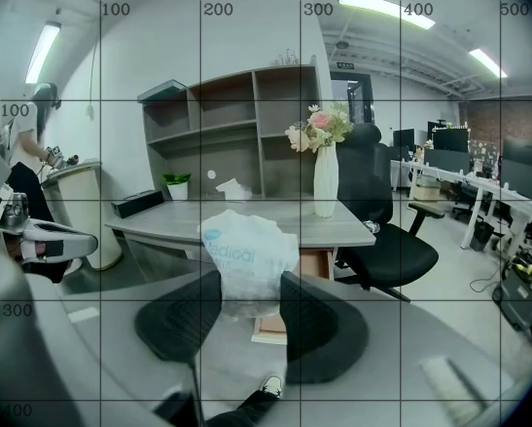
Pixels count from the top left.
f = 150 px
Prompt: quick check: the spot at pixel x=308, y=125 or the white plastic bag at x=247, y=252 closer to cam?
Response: The white plastic bag at x=247, y=252

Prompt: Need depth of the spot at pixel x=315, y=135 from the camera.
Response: 341 mm

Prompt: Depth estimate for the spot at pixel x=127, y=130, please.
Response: 671 mm

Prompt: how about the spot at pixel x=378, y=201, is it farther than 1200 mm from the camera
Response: No

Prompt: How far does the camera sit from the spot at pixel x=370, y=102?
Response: 2226 mm

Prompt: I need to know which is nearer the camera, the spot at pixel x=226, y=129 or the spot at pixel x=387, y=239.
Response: The spot at pixel x=226, y=129

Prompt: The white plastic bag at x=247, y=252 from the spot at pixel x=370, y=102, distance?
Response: 3832 mm

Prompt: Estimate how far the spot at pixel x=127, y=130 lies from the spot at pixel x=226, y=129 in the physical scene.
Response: 800 mm

